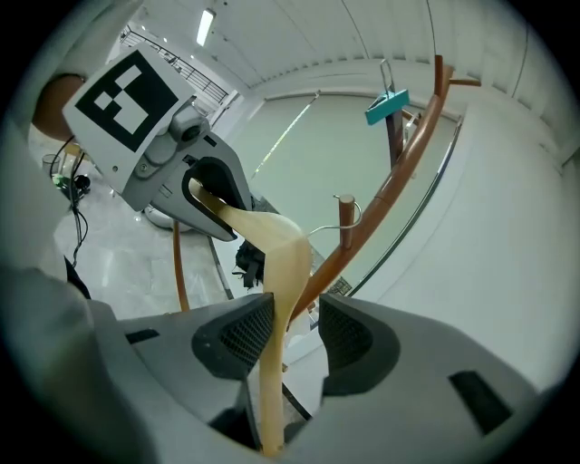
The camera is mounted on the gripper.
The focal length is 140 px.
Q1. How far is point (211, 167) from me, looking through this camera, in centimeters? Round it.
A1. 13 centimeters

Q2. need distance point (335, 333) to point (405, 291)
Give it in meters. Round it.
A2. 0.71 meters

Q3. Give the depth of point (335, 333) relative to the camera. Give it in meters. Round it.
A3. 0.08 meters

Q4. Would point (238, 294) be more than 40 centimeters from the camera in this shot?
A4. yes

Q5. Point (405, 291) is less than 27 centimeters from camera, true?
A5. no

